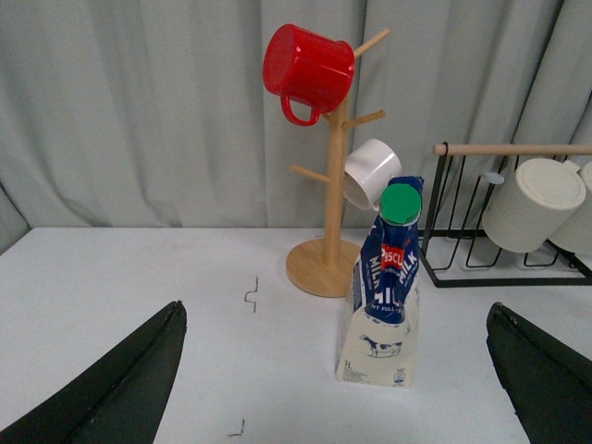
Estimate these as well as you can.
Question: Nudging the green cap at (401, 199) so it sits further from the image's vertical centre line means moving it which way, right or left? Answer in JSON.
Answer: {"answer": "right"}

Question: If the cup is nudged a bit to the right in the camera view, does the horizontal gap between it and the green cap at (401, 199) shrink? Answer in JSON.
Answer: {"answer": "yes"}

